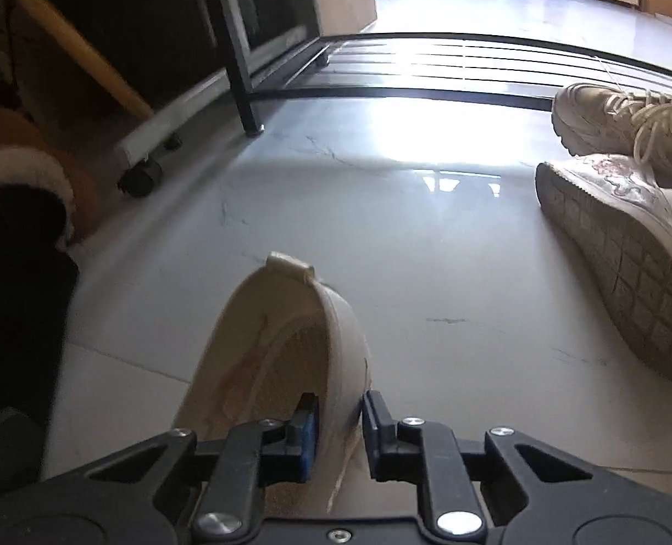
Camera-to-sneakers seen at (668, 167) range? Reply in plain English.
Its depth is about 251 mm.

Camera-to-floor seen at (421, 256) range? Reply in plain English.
Its depth is about 310 mm.

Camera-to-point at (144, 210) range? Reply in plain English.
Its depth is about 434 mm.

